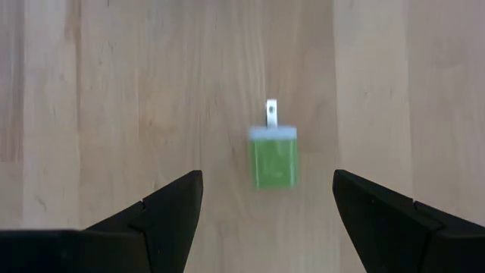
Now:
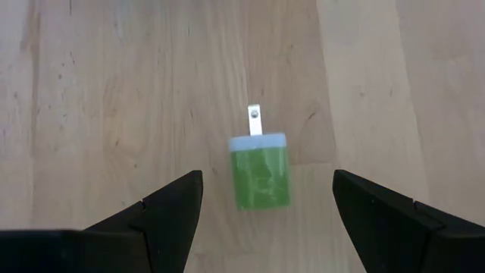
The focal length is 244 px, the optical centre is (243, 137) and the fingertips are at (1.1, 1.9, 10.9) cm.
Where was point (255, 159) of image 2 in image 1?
[269, 148]
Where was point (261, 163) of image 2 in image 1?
[274, 152]
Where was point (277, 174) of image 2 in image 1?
[287, 162]
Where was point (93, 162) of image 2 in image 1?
[130, 139]
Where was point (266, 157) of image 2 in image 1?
[278, 147]
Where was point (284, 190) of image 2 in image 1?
[291, 175]
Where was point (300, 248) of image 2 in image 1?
[301, 223]
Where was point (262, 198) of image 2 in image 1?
[272, 179]
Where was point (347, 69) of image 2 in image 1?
[355, 69]
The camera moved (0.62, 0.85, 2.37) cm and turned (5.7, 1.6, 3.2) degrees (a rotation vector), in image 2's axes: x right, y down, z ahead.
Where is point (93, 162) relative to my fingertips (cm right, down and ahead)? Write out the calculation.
Match in image 1: (130, 139)
Lens distortion: small
Corrected for the turn = (130, 139) rotated by (-5.7, -1.6, -3.2) degrees = (122, 170)
Parallax in x = 122 − 93 = 29 px
Pixels from centre = 122 − 243 = -121 px
Depth = (focal length × move right − pixels from centre × move ahead) ÷ parallax = (244 × 0.62 − (-121) × 2.37) ÷ 29 = (151.28 − (-286.77)) ÷ 29 = 438.05 ÷ 29 = 15.1 cm
Right of the camera = (x − centre x) × depth ÷ focal length = (93 − 243) × 15.1 ÷ 244 = -9.3 cm
Down from the camera = (y − centre y) × depth ÷ focal length = (162 − 137) × 15.1 ÷ 244 = 1.5 cm
From the fingertips = (right, down, depth) − fingertips = (-9.3, 1.5, 15.1) − (1.1, 1.9, 10.9) = (-10.4, -0.4, 4.2) cm
Would the fingertips close on that exact spot? no
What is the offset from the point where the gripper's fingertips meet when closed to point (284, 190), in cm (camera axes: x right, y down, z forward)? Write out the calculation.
Match in image 1: (291, 175)
Lens distortion: small
Corrected for the turn = (291, 175) rotated by (-5.7, -1.6, -3.2) degrees = (288, 197)
Parallax in y = 197 − 190 = 7 px, too small to triangulate
Estimated depth ≈ 11.5 cm
Right of the camera = (x − centre x) × depth ÷ focal length = (284 − 243) × 11.5 ÷ 244 = 1.9 cm
Down from the camera = (y − centre y) × depth ÷ focal length = (190 − 137) × 11.5 ÷ 244 = 2.5 cm
From the fingertips = (right, down, depth) − fingertips = (1.9, 2.5, 11.5) − (1.1, 1.9, 10.9) = (0.8, 0.6, 0.6) cm
Would the fingertips close on that exact spot? yes
